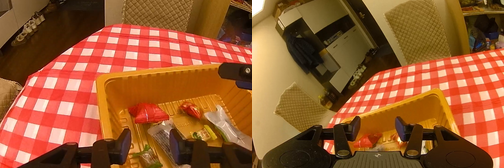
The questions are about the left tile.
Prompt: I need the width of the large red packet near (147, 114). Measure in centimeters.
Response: 3.2cm, roughly.

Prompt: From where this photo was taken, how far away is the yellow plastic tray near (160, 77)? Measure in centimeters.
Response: I'd say 27.9cm.

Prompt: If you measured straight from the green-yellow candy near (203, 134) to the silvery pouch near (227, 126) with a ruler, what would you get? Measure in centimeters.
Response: I'd say 4.9cm.

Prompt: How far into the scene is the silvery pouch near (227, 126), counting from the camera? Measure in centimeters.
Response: Looks like 27.2cm.

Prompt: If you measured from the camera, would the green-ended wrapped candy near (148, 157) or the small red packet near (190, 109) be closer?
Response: Closer: the green-ended wrapped candy

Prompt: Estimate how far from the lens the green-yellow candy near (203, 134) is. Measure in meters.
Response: 0.268m or so.

